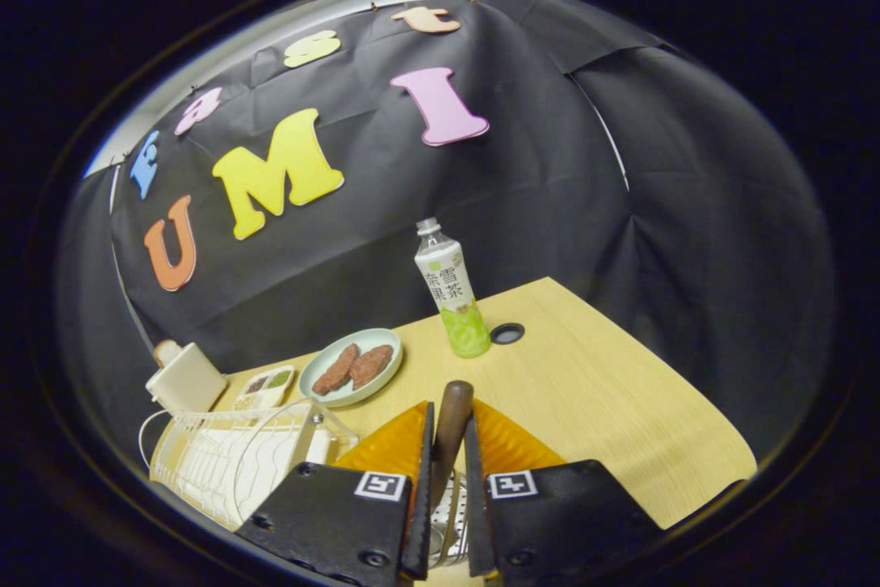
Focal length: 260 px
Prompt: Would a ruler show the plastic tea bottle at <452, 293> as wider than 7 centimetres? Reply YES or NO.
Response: NO

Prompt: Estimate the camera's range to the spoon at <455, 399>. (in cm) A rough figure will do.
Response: about 12 centimetres

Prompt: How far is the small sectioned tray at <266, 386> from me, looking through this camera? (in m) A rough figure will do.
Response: about 0.42 metres

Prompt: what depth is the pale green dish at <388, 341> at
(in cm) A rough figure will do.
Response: about 46 centimetres

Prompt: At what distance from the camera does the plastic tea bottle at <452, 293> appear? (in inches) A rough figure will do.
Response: about 13 inches

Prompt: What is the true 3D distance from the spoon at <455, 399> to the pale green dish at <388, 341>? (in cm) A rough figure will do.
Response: about 36 centimetres

